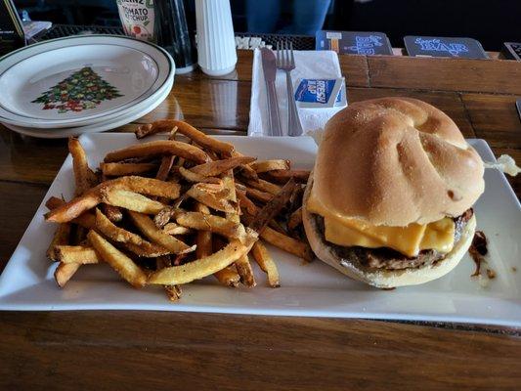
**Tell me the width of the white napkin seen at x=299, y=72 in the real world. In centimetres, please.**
11.2 cm

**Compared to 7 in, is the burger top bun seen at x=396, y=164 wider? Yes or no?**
no

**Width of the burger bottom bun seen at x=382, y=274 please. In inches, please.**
4.0 in

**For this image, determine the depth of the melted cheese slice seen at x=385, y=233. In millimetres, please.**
462 mm

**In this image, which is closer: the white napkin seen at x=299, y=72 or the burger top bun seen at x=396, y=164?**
the burger top bun

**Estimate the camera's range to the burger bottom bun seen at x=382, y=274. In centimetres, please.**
46.7 cm

